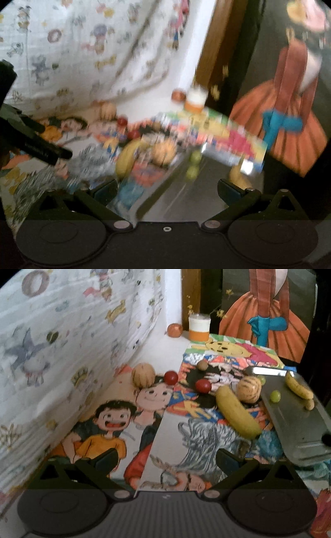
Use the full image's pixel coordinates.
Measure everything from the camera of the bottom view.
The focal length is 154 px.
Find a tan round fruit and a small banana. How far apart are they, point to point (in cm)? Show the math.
Tan round fruit: pixel (143, 374), depth ≈ 30.0 cm
Small banana: pixel (297, 388), depth ≈ 28.2 cm
Offset across the image ≈ 38.2 cm
Depth offset = 30.0 - 28.2 = 1.8 cm
Straight-line distance = √(offset across the image² + depth offset²) = √(38.2² + 1.8²) = 38.2 cm
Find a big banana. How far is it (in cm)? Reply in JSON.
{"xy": [237, 411], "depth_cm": 23.0}
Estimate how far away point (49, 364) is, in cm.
13.8
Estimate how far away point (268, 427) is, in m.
0.23
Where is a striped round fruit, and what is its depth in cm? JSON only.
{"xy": [248, 389], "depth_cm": 25.6}
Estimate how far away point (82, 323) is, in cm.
16.5
